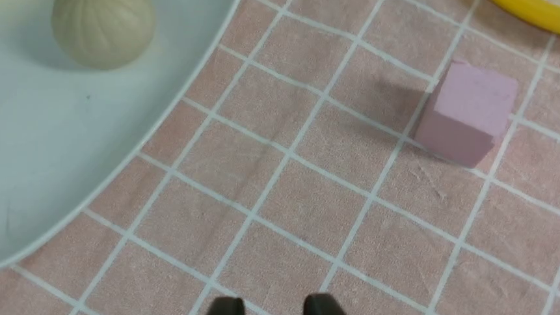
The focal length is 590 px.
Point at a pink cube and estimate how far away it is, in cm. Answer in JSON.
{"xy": [462, 127], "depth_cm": 28.5}
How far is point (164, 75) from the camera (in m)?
0.321
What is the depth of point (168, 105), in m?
0.299
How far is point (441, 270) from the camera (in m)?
0.290
